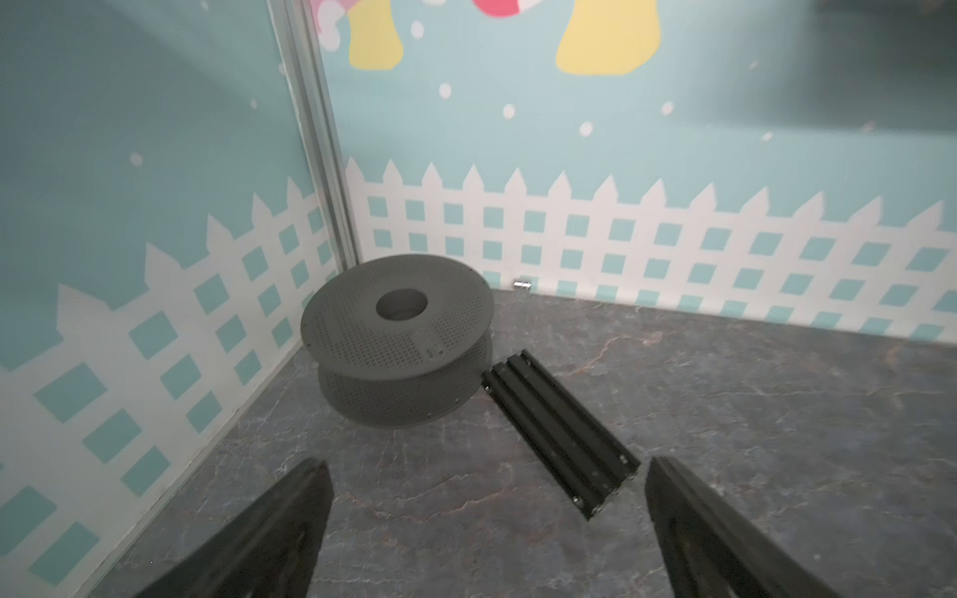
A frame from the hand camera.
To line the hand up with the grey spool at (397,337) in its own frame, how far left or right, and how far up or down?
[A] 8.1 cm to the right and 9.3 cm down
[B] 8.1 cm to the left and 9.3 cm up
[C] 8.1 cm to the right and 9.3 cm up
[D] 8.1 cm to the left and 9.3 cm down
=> D
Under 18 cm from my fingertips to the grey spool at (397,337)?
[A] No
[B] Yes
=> A
